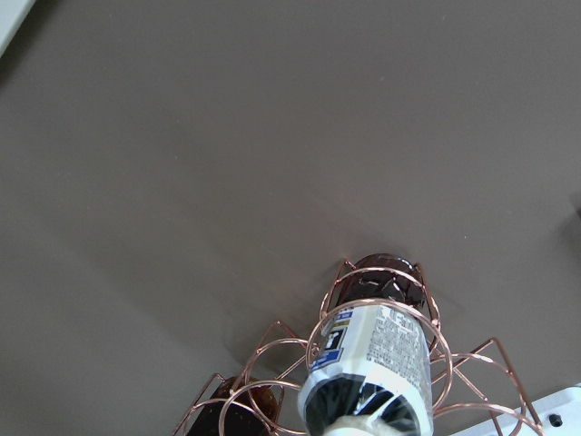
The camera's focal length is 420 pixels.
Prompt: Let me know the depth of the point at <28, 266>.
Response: about 40.0 centimeters

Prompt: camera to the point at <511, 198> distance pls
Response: about 31.9 centimeters

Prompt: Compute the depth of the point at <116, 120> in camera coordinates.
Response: about 32.9 centimeters

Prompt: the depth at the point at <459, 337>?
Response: about 37.6 centimeters

